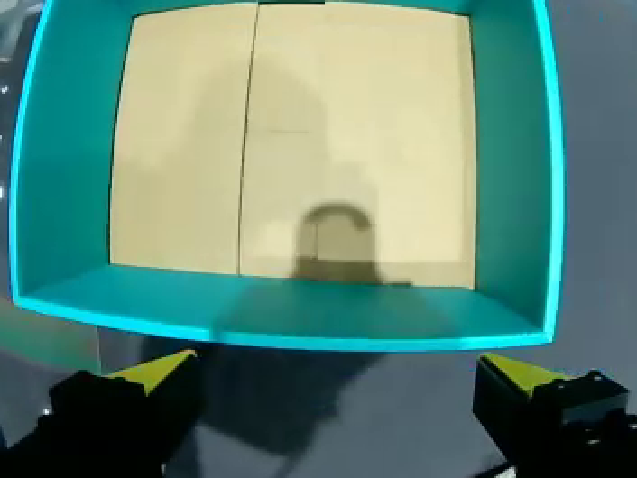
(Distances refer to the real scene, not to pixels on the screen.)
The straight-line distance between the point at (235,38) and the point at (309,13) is 7 cm.
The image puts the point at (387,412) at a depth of 34 cm.
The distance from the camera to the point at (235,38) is 33 cm.
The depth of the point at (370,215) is 33 cm.
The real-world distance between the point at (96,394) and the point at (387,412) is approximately 33 cm.
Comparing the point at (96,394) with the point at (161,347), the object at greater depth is the point at (161,347).
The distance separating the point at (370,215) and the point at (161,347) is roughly 24 cm.
